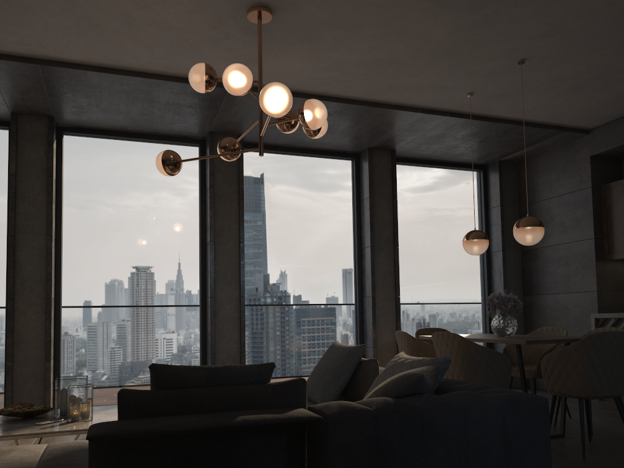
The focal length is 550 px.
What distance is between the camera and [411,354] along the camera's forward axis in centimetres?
451

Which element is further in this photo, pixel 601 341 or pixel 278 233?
pixel 278 233

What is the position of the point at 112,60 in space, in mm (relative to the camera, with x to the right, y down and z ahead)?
(-1600, -1387, 4547)

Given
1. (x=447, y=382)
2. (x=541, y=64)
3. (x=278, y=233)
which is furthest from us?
(x=278, y=233)

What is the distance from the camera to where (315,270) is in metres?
6.58

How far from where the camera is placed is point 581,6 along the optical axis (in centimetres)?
390

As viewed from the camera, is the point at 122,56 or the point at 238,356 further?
the point at 238,356

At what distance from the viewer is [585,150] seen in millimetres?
6430

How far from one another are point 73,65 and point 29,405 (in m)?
2.69

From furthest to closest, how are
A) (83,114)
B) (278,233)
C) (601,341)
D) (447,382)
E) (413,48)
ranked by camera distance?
1. (278,233)
2. (83,114)
3. (413,48)
4. (601,341)
5. (447,382)

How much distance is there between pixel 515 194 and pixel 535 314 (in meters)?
1.63

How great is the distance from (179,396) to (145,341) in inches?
154

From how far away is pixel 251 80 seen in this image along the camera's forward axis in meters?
3.43

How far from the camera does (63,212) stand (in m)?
5.73

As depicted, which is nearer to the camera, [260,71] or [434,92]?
[260,71]

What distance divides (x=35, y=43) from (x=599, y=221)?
19.2 feet

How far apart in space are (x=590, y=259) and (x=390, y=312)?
234 centimetres

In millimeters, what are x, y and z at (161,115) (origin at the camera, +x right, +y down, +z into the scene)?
(-1505, -1175, 5597)

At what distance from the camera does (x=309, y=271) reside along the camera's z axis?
655cm

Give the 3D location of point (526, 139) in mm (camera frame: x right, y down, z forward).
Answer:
(2521, -1101, 6543)

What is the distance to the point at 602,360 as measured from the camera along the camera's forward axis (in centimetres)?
353

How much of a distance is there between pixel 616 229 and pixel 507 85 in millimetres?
2286

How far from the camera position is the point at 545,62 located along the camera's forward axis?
4.71m
